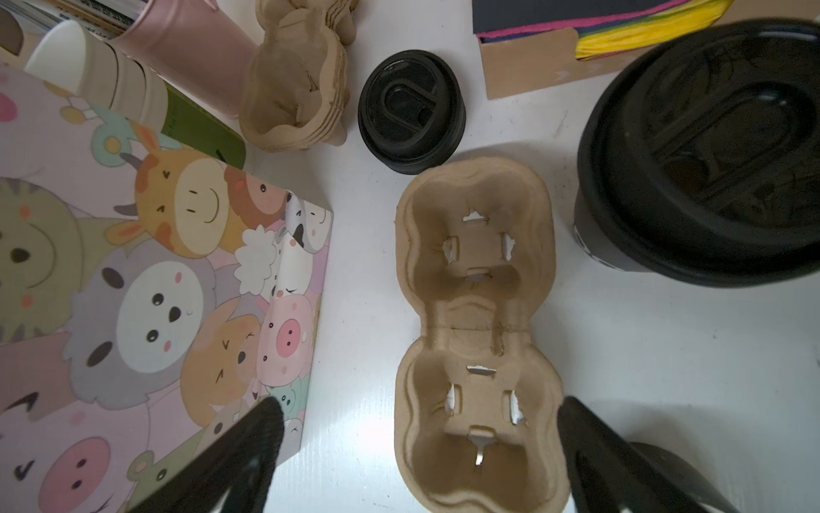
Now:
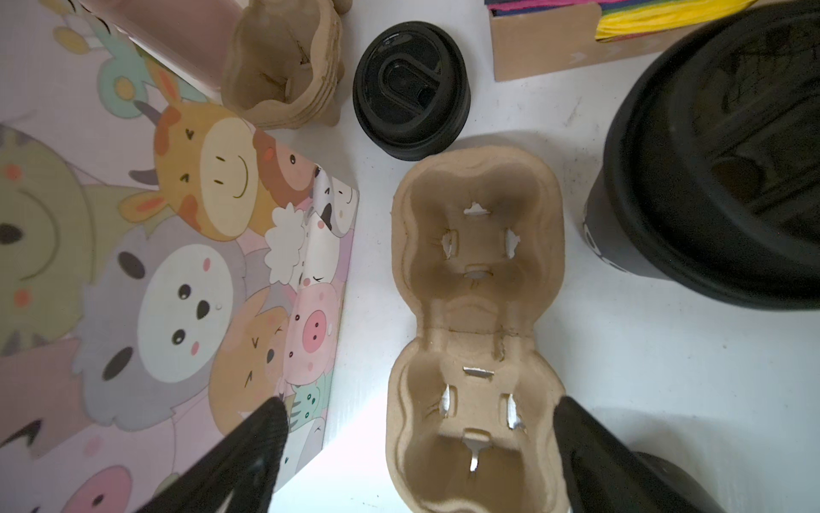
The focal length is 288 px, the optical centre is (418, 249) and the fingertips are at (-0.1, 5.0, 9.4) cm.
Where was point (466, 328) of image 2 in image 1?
[467, 325]
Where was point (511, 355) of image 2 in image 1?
[510, 350]
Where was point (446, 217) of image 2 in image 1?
[446, 225]
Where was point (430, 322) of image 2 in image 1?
[434, 322]
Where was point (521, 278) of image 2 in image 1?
[518, 278]
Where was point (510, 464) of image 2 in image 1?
[514, 459]
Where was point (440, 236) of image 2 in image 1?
[441, 242]
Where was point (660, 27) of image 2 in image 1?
[634, 45]
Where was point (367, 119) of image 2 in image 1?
[371, 138]
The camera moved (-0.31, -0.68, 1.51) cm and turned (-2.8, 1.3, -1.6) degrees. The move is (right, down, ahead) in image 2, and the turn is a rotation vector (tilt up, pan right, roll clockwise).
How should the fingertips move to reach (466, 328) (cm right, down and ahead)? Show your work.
Match in image 1: (467, 325)
Lens distortion: small
Corrected for the turn = (467, 325) rotated by (2.8, -1.3, 1.6) degrees = (458, 311)
Disparity in y = 311 - 328 = -17 px
Pixels from centre = 311 - 249 = 62 px
Depth = (focal length * move down - pixels from centre * move ahead) / disparity = (288 * (-0.68) - 62 * 1.51) / (-17) = (-195.84 - 93.62) / (-17) = -289.46 / (-17) = 17.0 cm
Right of the camera ≈ 2.8 cm
Down from the camera ≈ 4.4 cm
From the fingertips = (right, down, depth) - fingertips = (2.8, 4.4, 17.0) - (-0.1, 5.0, 9.4) = (2.9, -0.6, 7.6) cm
Between the fingers? no
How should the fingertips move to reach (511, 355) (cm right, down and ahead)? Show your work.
Match in image 1: (510, 350)
Lens distortion: small
Corrected for the turn = (510, 350) rotated by (2.8, -1.3, 1.6) degrees = (499, 336)
Disparity in y = 336 - 355 = -19 px
Pixels from centre = 336 - 249 = 87 px
Depth = (focal length * move down - pixels from centre * move ahead) / disparity = (288 * (-0.68) - 87 * 1.51) / (-19) = (-195.84 - 131.37) / (-19) = -327.21 / (-19) = 17.2 cm
Right of the camera ≈ 5.5 cm
Down from the camera ≈ 5.9 cm
From the fingertips = (right, down, depth) - fingertips = (5.5, 5.9, 17.2) - (-0.1, 5.0, 9.4) = (5.6, 0.9, 7.8) cm
Between the fingers? no
